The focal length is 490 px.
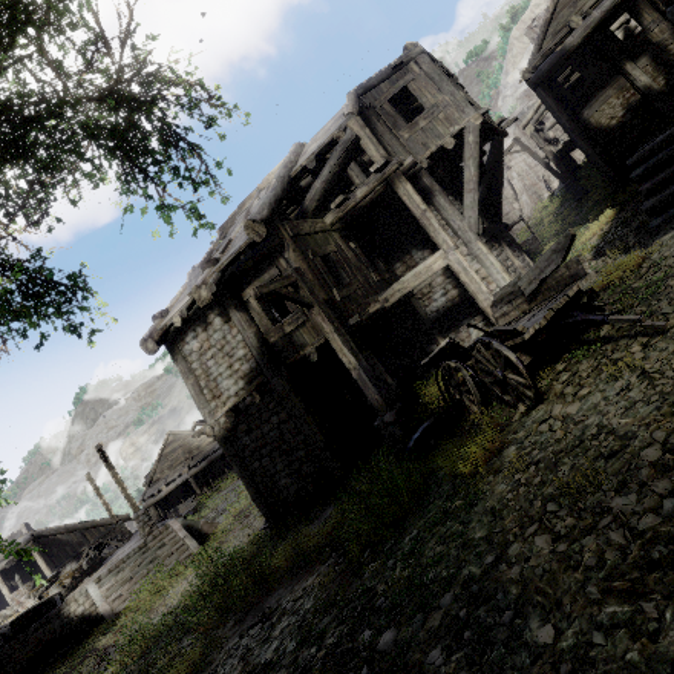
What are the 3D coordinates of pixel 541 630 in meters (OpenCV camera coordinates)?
(1.38, 1.94, 3.45)

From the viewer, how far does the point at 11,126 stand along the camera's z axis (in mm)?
3258

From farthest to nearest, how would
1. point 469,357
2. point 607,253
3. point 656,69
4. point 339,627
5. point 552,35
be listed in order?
1. point 552,35
2. point 656,69
3. point 607,253
4. point 469,357
5. point 339,627

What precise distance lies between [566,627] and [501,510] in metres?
1.85

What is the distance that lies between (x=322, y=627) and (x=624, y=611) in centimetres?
390

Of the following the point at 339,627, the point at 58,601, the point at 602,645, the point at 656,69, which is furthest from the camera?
the point at 58,601

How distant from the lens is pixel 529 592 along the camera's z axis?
388 cm

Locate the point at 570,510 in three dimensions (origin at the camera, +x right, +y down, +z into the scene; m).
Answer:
(2.00, 1.46, 4.31)

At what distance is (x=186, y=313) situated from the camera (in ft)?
41.5

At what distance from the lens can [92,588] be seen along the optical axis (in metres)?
20.6

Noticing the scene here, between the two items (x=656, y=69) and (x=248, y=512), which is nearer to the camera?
(x=656, y=69)

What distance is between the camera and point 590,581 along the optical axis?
350 centimetres

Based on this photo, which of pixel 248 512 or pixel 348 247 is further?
pixel 248 512

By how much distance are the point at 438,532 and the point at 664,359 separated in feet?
10.2

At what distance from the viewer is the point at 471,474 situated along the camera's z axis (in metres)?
6.39

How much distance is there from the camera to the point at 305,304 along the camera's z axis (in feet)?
33.2

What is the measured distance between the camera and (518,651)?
3.48 metres

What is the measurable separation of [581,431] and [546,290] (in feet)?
10.7

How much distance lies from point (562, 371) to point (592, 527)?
364 cm

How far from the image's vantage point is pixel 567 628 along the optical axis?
3.33m

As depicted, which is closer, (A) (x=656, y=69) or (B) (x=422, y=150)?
(B) (x=422, y=150)

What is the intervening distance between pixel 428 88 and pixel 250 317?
8430mm

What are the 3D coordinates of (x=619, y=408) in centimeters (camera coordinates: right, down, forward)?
(291, 71, 508)
